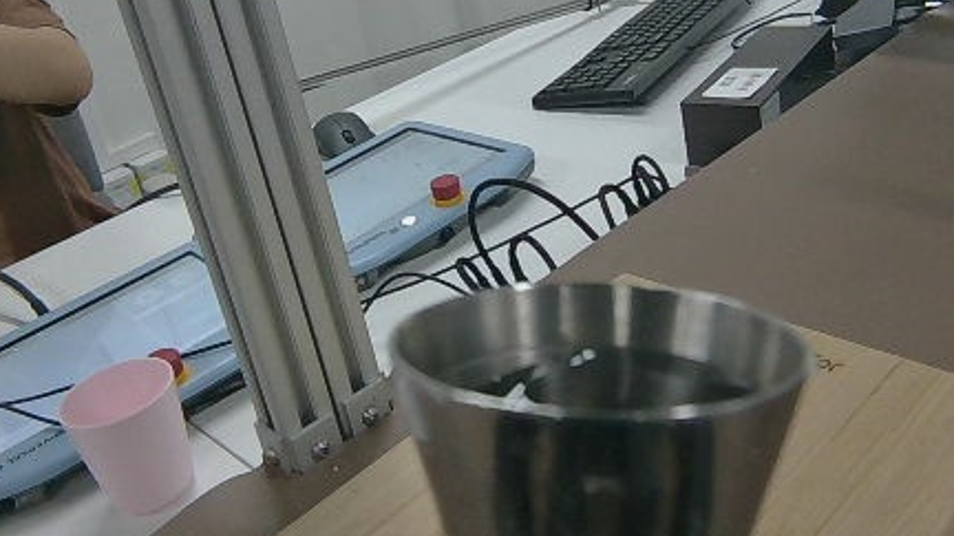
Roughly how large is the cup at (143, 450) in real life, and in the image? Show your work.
Actual span ≈ 10.1 cm
Endpoints: (103, 369), (169, 501)
Apparent span = √((169 - 103)² + (501 - 369)²) = 148 px
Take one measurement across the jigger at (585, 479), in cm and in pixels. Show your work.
Actual span ≈ 3.5 cm
Endpoints: (429, 479), (767, 479)
Apparent span = 767 - 429 = 338 px
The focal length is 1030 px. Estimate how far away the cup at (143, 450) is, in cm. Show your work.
Depth = focal length · actual span / apparent span = 1030 · 10.1 / 148 = 70.3 cm
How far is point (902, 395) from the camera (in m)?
0.476
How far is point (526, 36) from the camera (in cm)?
153.4
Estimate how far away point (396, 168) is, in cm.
108.1
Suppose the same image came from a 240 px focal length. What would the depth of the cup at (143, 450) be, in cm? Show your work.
Depth = focal length · actual span / apparent span = 240 · 10.1 / 148 = 16.4 cm
